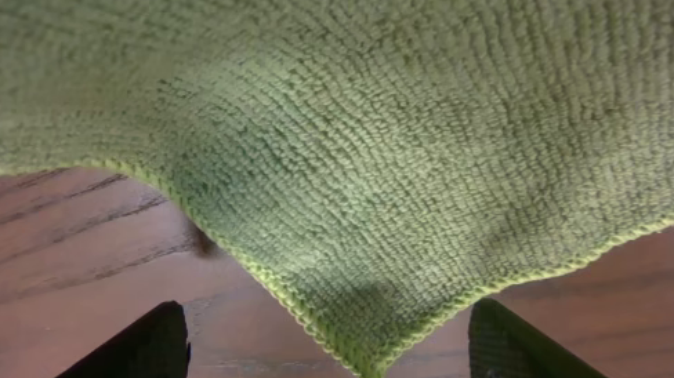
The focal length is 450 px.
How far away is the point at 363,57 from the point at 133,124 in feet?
0.115

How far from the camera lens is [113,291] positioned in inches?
4.35

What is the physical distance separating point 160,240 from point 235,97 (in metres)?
0.048

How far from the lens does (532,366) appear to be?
7.0cm

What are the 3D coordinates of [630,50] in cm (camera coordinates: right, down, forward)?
(4.4, -2.1, 6.7)

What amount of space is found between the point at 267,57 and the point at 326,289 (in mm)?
55

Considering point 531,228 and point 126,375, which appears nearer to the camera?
point 126,375

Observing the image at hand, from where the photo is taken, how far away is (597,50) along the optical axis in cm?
6.7

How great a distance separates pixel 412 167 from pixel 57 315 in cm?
10.1

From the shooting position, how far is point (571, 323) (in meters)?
0.123

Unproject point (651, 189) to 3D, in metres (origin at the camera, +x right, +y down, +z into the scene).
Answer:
(0.061, 0.000, 0.088)

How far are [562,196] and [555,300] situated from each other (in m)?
0.042

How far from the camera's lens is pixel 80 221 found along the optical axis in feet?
0.313

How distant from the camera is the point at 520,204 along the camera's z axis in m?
0.088

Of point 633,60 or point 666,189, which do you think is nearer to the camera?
point 633,60

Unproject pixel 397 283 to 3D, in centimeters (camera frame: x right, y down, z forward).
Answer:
(1.3, 2.1, 10.0)

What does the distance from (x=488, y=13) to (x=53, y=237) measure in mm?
99

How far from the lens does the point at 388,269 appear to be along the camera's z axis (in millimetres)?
98

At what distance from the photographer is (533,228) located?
0.092 meters

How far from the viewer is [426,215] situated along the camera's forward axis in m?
0.089
